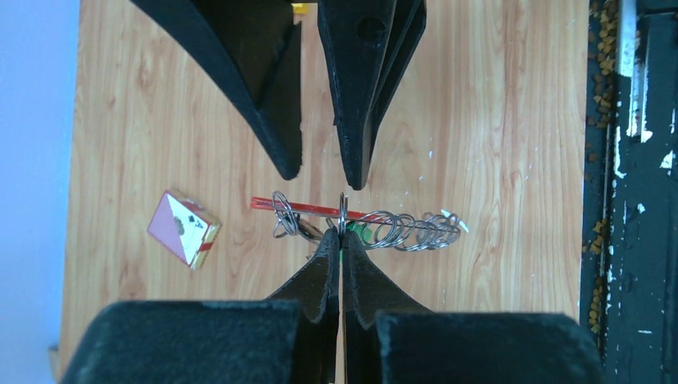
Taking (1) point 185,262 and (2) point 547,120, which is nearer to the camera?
(2) point 547,120

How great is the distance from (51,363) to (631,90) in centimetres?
84.7

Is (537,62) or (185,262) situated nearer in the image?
(537,62)

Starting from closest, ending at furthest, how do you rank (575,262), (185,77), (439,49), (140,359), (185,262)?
(140,359), (575,262), (439,49), (185,262), (185,77)

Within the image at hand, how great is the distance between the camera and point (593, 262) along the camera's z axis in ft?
1.02

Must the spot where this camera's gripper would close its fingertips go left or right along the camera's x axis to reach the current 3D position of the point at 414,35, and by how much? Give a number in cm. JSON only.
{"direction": "right", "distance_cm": 3.1}

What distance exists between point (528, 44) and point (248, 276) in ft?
1.31

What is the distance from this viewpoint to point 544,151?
0.32m

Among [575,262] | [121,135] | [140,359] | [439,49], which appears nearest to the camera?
[140,359]

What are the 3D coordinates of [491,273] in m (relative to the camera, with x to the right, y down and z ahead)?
(0.142, 0.076, 0.335)

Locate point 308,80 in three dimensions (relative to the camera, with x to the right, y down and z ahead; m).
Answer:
(-0.044, -0.136, 0.410)

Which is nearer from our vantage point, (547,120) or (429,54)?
(547,120)

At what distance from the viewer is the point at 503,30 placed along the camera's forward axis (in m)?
0.34

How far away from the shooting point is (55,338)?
0.55 meters

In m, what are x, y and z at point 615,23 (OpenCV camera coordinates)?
(0.250, -0.159, 0.316)

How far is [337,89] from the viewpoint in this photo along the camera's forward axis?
11.1 cm

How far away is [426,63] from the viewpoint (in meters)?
0.36

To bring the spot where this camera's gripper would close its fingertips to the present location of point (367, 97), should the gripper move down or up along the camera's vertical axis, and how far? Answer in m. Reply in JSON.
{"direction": "up", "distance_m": 0.049}

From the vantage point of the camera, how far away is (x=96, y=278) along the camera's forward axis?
1.718 feet

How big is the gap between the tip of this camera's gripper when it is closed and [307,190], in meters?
0.26

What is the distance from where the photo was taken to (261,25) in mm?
124

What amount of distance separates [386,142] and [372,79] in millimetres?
272

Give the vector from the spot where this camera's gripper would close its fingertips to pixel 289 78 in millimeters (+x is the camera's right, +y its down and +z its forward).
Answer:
(-23, -69, 3)

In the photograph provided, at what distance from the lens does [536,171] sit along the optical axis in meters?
0.33

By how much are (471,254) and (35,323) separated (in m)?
0.65

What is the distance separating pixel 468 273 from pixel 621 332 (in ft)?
0.44

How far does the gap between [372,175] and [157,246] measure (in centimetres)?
32.7
